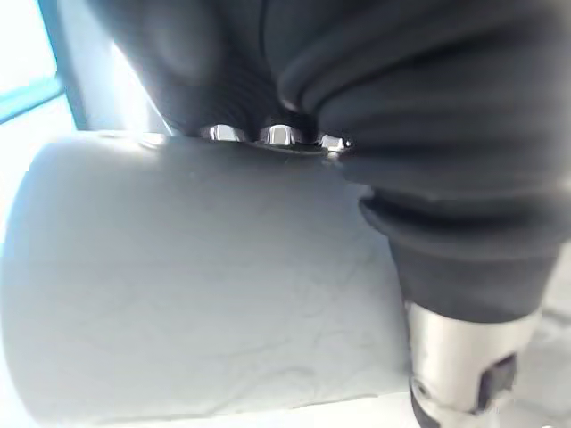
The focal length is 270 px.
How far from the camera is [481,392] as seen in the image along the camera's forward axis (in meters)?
0.072

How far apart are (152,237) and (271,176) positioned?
36 millimetres

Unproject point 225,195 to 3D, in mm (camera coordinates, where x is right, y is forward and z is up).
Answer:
(-19, 74, 7)

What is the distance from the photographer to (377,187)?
2.58 inches

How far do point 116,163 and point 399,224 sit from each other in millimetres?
75

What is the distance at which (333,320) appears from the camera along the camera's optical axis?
0.245ft

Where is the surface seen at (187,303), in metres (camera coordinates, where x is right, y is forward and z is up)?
(-0.027, 0.068, -0.021)

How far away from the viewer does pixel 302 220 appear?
7.5cm

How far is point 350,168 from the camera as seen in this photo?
0.209 ft

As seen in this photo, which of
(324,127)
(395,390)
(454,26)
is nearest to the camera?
(454,26)

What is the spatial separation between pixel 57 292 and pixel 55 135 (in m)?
0.047

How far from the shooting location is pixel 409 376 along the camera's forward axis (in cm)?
8.2

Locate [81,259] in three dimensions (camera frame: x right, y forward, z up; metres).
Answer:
(-0.052, 0.067, -0.009)

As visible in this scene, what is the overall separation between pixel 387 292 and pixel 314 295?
21 millimetres

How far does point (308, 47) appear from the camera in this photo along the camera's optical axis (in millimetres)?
52

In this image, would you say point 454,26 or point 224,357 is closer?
point 454,26

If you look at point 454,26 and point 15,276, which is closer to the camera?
point 454,26

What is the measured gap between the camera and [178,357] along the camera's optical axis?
0.068 metres

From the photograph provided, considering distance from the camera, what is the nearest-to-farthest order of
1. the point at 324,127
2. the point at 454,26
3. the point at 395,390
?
the point at 454,26 < the point at 324,127 < the point at 395,390

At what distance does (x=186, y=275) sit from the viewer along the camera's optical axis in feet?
0.224

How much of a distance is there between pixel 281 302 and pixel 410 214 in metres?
0.039
